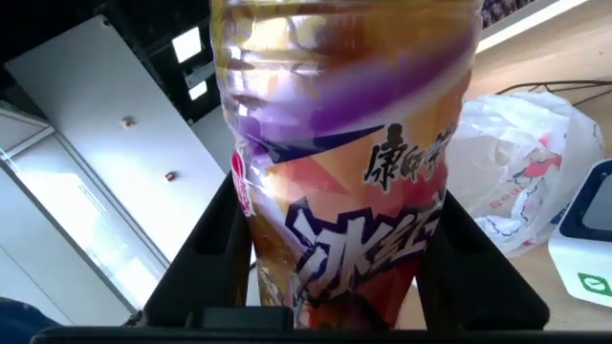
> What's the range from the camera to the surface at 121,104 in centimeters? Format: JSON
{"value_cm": 349.3}
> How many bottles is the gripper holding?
The gripper is holding one bottle.
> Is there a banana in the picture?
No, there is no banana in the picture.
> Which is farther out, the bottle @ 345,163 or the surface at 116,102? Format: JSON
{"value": "surface at 116,102"}
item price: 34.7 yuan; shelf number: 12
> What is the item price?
34.7 yuan
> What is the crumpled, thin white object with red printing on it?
A plastic bag.
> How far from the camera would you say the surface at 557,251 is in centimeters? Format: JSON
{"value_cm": 24.6}
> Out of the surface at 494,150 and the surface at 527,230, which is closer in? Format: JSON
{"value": "surface at 527,230"}
